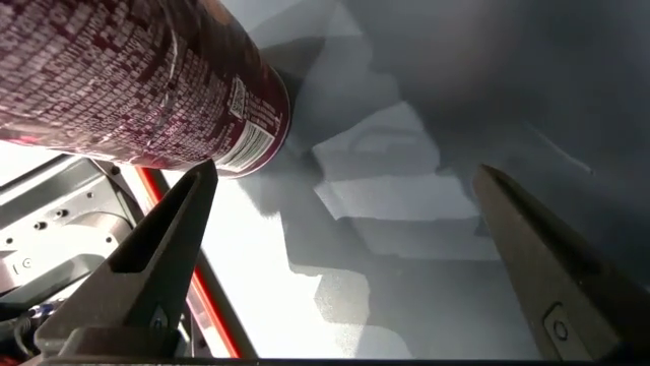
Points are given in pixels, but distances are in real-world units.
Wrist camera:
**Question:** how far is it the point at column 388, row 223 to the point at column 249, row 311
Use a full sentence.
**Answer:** Measured in 3D, the distance from the point at column 388, row 223 to the point at column 249, row 311 is 8.9 cm.

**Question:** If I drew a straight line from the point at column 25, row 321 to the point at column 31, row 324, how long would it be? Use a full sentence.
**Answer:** As the crow flies, the point at column 25, row 321 to the point at column 31, row 324 is 0.6 cm.

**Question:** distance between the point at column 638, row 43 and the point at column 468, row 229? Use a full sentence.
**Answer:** distance from the point at column 638, row 43 to the point at column 468, row 229 is roughly 12.4 cm

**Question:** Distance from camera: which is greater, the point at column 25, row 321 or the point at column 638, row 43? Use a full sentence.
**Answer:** When the point at column 25, row 321 and the point at column 638, row 43 are compared by camera distance, the farther is the point at column 25, row 321.

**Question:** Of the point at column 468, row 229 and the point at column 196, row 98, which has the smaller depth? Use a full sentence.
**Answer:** Of the point at column 468, row 229 and the point at column 196, row 98, the lower depth value goes to the point at column 196, row 98.

